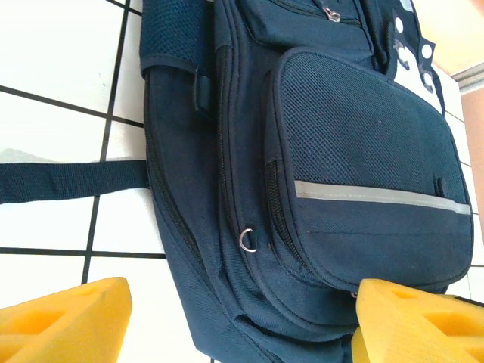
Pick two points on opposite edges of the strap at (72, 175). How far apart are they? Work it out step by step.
Actual span ~ 2.3 cm
Edges: (72, 163), (74, 197)
Apparent span = sqrt((74 - 72)**2 + (197 - 163)**2) = 34 px
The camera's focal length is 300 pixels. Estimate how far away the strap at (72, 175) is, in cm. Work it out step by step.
Distance from the camera = focal length * actual span / apparent span = 300 * 2.3 / 34 = 20.3 cm
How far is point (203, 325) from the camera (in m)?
0.21
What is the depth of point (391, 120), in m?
0.23
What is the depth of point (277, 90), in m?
0.17
